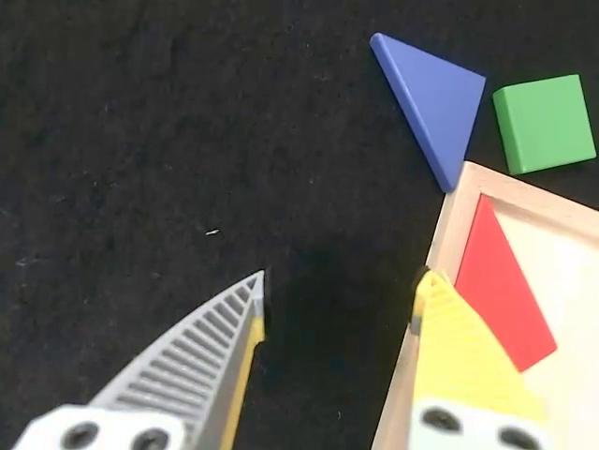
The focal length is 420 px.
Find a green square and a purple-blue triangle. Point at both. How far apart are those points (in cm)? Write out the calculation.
Green square: pixel (543, 122), depth ≈ 16.8 cm
Purple-blue triangle: pixel (430, 98), depth ≈ 16.4 cm
Gap across the image ≈ 4.6 cm
Depth gap = 16.8 - 16.4 = 0.4 cm
Total distance = √(gap across the image² + depth gap²) = √(4.6² + 0.4²) = 4.6 cm
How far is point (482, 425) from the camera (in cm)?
7.1
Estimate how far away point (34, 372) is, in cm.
13.9
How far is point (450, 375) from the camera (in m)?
0.088
